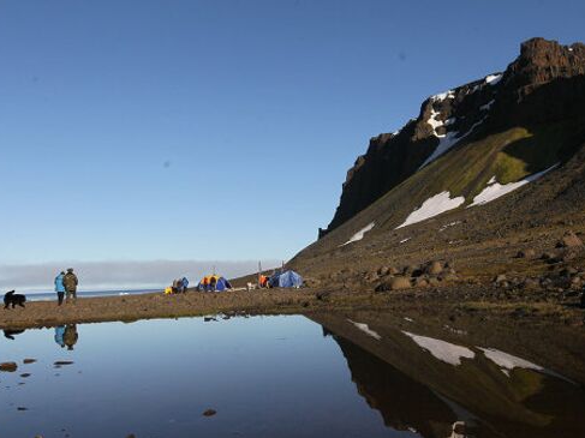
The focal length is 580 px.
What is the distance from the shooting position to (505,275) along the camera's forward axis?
39.7 m

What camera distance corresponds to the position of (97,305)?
48.9 metres

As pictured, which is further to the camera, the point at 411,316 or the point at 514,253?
the point at 514,253

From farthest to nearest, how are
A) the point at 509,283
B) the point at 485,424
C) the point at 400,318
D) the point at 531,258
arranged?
the point at 531,258
the point at 509,283
the point at 400,318
the point at 485,424

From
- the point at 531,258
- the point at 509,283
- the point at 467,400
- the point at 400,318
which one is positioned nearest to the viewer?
the point at 467,400

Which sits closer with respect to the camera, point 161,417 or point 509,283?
point 161,417

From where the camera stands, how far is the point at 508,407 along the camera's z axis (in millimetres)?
11882

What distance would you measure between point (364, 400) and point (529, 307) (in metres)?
15.6

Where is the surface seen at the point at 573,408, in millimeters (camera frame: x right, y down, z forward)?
(5639, 3810, 11352)

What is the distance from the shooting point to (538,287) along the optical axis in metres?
32.2

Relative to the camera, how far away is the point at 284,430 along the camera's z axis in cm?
1187

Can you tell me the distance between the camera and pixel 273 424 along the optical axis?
40.8ft

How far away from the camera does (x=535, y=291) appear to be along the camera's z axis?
31184 millimetres

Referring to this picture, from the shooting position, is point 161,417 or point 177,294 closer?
point 161,417

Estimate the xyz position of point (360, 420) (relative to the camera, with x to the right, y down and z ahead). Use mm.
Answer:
(1440, 4237, 12081)

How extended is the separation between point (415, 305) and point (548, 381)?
20637 millimetres

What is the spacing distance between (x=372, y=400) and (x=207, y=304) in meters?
35.1

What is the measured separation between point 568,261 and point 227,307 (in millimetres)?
25370

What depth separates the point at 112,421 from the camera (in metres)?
13.4

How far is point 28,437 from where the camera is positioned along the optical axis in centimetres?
1236

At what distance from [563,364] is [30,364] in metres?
18.5

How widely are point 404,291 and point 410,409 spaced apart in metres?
29.8

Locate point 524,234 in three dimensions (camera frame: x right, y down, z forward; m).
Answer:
(28.18, 1.91, 69.06)
